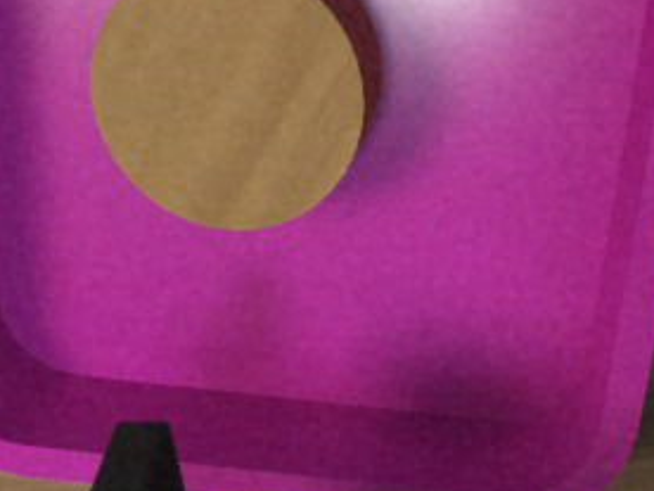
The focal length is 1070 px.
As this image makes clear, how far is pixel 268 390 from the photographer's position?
0.799ft

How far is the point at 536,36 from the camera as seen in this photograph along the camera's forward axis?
0.688ft

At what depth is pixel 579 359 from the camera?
230 millimetres

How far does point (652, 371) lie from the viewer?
0.231 m

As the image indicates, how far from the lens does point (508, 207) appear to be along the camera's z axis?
0.221 meters

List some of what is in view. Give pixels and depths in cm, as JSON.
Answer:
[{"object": "cylinder", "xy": [235, 84], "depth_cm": 18.9}, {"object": "tray", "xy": [458, 190], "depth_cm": 22.2}]

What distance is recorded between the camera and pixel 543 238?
222mm
